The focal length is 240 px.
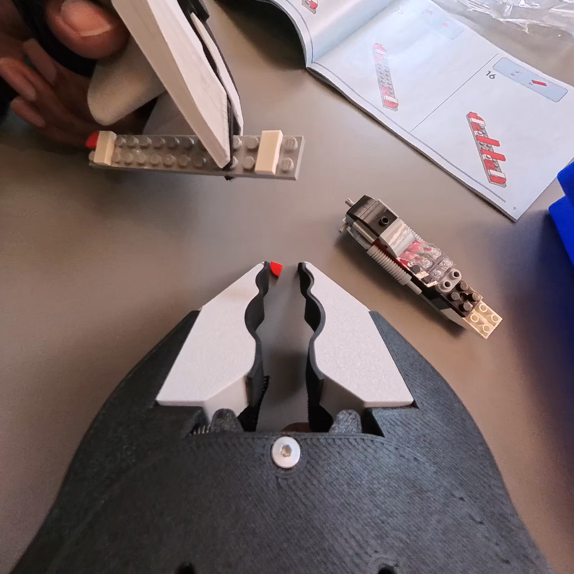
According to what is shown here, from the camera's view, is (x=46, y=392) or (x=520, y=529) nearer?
(x=520, y=529)

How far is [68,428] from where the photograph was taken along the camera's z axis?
135 mm

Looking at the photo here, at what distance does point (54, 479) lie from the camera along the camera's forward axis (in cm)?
12.8

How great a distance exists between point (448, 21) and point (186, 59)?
25.9 centimetres

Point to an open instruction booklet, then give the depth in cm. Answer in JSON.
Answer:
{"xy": [435, 77], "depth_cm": 19.3}

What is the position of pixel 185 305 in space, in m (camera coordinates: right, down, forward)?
(-0.064, 0.012, 0.152)

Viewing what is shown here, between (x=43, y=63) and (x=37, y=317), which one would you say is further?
(x=37, y=317)

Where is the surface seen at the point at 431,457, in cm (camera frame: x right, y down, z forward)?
(3.2, 3.8, 5.4)

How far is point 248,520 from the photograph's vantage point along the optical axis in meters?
0.042

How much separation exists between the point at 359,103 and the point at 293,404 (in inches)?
8.72

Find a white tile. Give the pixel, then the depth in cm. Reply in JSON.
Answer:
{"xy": [104, 147], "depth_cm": 11.8}

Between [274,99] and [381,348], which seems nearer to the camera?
[381,348]

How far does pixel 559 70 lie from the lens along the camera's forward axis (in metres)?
0.194

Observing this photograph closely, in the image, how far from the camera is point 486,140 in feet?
0.582

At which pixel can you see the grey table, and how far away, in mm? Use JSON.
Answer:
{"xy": [93, 248], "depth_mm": 162}

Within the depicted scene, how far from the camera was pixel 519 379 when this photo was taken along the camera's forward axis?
0.137 m

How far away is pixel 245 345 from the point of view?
8.0cm

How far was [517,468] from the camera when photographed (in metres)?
0.126

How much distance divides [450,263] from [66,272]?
23.5cm

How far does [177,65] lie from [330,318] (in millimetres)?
106
